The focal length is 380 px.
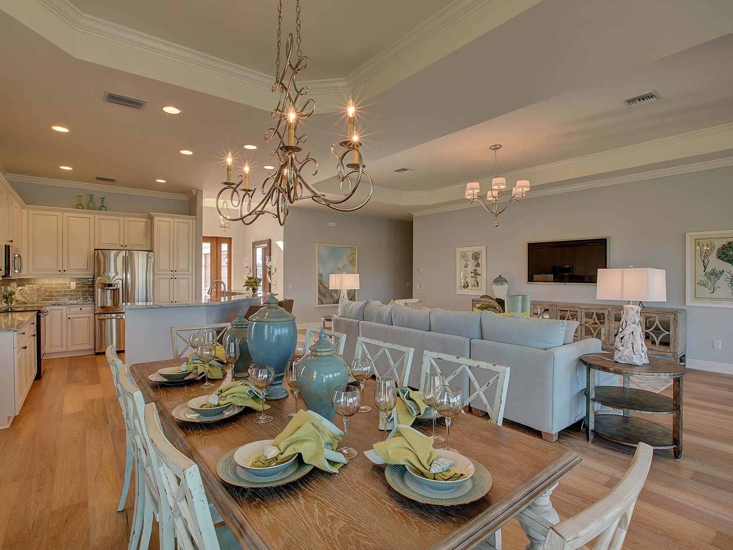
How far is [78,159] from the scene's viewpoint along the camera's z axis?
178 inches

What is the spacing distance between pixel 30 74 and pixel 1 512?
9.04 ft

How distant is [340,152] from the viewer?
441 cm

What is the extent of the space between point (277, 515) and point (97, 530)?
1.68 m

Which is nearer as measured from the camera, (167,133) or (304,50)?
(304,50)

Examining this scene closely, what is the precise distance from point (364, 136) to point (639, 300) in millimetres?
2716

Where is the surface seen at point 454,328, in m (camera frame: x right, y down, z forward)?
(0.82, 0.50, 3.58)

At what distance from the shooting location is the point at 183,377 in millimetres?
1982

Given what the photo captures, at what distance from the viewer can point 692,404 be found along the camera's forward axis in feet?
12.7

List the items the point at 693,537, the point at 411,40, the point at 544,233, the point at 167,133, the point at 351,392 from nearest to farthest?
the point at 351,392, the point at 693,537, the point at 411,40, the point at 167,133, the point at 544,233

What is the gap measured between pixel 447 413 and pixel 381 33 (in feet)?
7.97

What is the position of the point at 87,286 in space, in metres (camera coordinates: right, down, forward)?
(-4.43, 0.19, 5.91)

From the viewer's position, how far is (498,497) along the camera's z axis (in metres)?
1.02

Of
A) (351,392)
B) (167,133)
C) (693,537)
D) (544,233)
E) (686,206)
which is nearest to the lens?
(351,392)

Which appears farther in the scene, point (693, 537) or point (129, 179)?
point (129, 179)

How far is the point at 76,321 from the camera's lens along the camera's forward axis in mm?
5511

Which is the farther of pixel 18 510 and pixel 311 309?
pixel 311 309

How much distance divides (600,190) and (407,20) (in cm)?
490

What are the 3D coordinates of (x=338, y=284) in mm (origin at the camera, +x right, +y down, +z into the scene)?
(-475, 163, 6343)

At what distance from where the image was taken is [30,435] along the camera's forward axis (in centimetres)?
293

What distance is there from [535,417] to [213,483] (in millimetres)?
2651

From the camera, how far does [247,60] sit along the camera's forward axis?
2.85 m

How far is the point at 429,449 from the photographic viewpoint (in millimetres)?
1118
